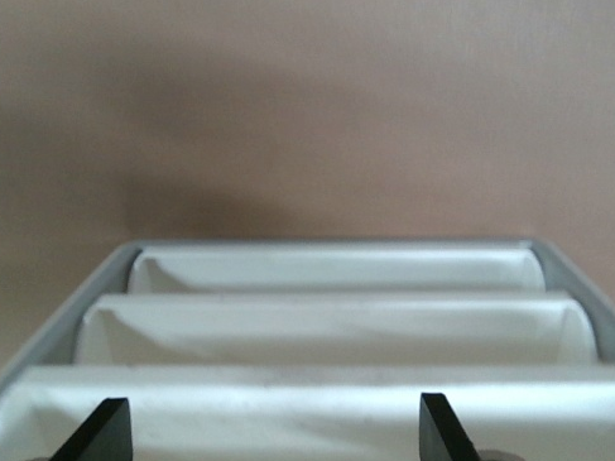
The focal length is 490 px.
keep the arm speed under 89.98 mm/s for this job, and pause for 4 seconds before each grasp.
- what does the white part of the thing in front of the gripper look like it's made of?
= it looks like it's made of smooth plastic.
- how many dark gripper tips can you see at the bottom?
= two of them
- What is the distance between the camera and the point at (x=424, y=94) (inches)? Round it.
= 11
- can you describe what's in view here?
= there's a grey-framed object with white, trough-like sections running across it, in front of a plain brownish surface. dark gripper tips poke in at the bottom edge, and the picture is a bit blurry with soft shadows on the brown area.
- How far is the point at (x=301, y=43) from the drawer fronts at (x=335, y=335) (inches)? Round it.
= 6
- Now find how far the point at (x=424, y=94) is from the point at (x=304, y=154). Use inches. Round it.
= 3
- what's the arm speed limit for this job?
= the arm has to stay under 89.98 mm/s.
- Compared with the drawer fronts at (x=335, y=335), is the point at (x=304, y=154) farther from the camera?
= Yes.
